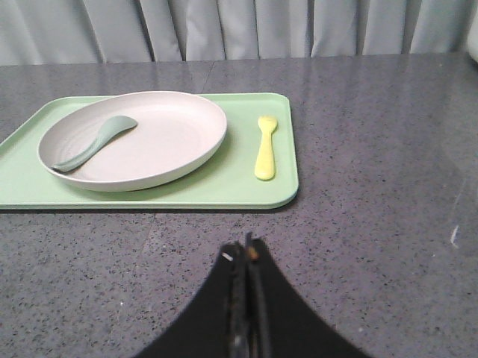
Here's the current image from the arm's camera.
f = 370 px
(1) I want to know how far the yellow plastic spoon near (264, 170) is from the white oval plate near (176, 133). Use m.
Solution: 0.155
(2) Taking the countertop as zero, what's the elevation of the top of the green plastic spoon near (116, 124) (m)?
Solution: 0.021
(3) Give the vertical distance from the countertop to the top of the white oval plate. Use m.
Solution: 0.033
